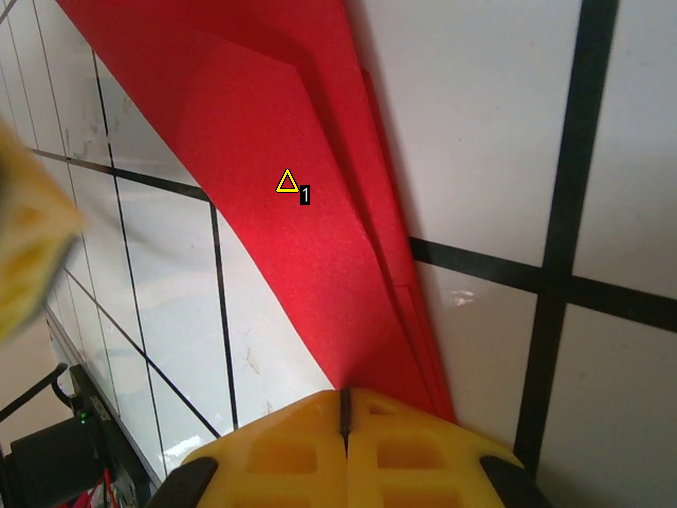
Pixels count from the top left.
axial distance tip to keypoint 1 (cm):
1.5
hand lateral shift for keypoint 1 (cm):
1.2 left
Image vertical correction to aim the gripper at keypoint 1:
up
